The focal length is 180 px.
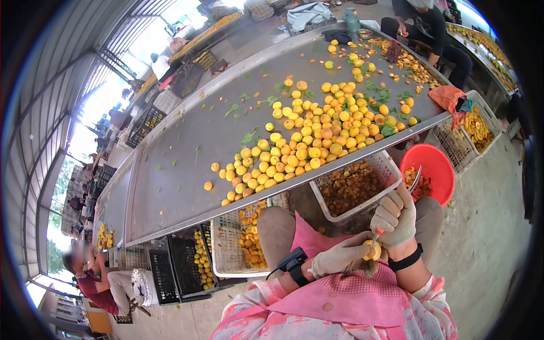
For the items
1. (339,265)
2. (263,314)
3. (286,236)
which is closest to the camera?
(263,314)

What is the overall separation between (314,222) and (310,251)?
42.2cm

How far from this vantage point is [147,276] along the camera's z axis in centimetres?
92.6

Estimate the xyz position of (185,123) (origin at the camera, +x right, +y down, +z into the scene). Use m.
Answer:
(-0.623, -0.417, 1.122)

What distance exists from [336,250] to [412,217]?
16.0cm

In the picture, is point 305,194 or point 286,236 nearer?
point 286,236

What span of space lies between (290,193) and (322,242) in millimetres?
425

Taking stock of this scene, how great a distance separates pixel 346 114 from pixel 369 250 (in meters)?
0.464

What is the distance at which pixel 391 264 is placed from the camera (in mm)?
256

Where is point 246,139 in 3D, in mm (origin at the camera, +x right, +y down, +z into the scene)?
(-112, -187, 770)

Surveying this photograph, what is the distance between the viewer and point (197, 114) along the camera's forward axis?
3.570ft

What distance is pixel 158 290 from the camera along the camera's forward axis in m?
0.879

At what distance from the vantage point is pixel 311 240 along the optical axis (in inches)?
23.65

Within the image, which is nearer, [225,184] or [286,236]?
[286,236]

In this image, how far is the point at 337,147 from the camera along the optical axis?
516 millimetres

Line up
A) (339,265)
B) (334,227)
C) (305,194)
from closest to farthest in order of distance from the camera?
(339,265) → (334,227) → (305,194)

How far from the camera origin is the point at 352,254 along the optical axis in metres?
0.279

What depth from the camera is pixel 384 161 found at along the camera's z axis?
2.091 ft

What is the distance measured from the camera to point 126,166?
153.8cm

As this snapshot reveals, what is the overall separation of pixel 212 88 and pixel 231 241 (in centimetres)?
107.5

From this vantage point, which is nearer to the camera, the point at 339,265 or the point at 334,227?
the point at 339,265

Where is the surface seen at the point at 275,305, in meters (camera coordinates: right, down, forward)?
(0.009, 0.236, 0.268)

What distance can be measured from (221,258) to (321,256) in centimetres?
66.2
